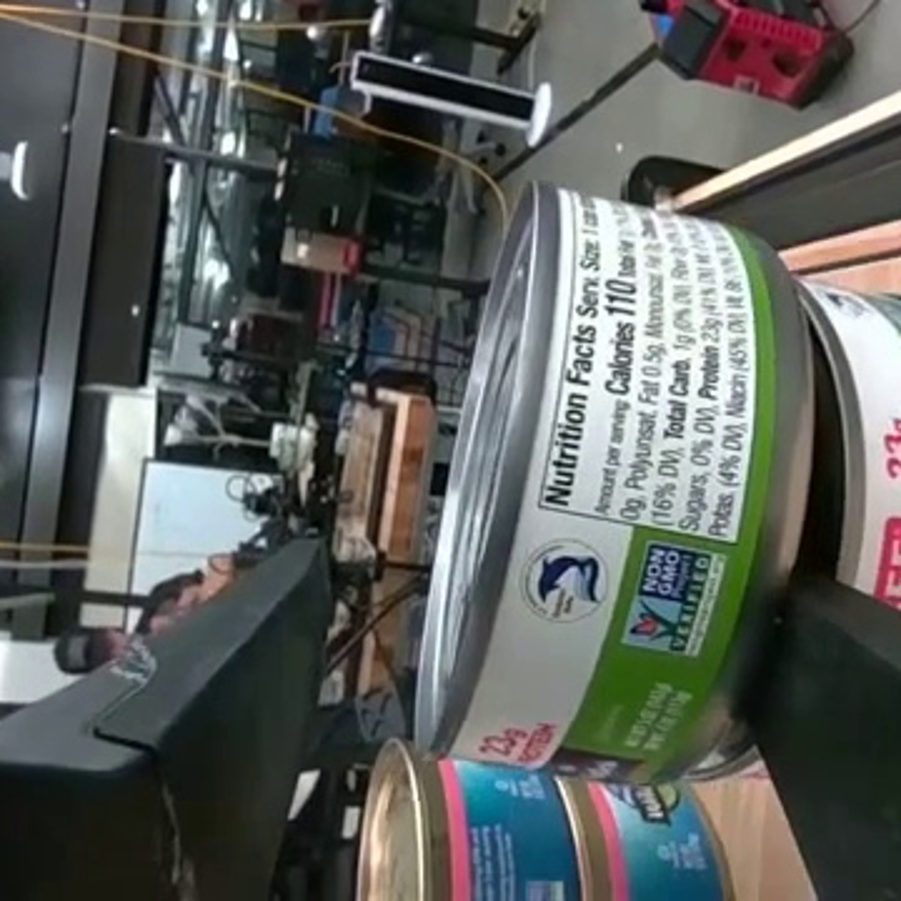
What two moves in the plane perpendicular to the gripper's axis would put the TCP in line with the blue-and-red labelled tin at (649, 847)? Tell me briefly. Move 40 mm right and 123 mm down.
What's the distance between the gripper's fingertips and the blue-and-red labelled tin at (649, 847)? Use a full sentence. The blue-and-red labelled tin at (649, 847) is located 148 mm from the end effector's fingertips.
